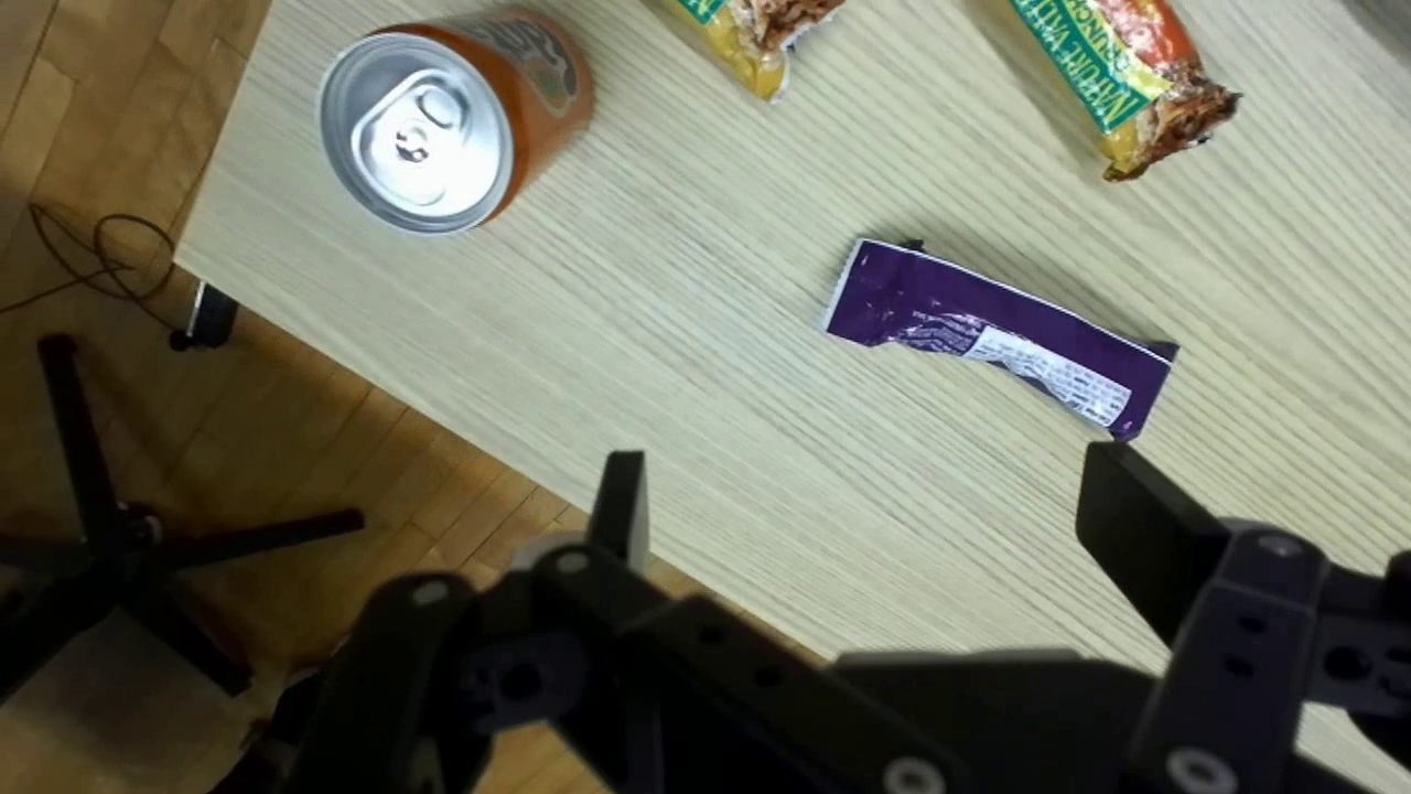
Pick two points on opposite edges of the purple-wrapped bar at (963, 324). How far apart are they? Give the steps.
True size ≈ 13.3 cm
Edges: (840, 278), (1156, 396)
Apparent size = sqrt((1156 - 840)^2 + (396 - 278)^2) = 337 px
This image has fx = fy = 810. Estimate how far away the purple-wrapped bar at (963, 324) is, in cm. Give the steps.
Depth = focal length * true size / apparent size = 810 * 13.3 / 337 = 32.0 cm
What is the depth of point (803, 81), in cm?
30.1
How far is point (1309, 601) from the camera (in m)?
0.105
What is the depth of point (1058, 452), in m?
0.359
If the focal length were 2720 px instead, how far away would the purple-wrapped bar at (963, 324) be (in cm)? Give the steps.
Depth = focal length * true size / apparent size = 2720 * 13.3 / 337 = 107.3 cm
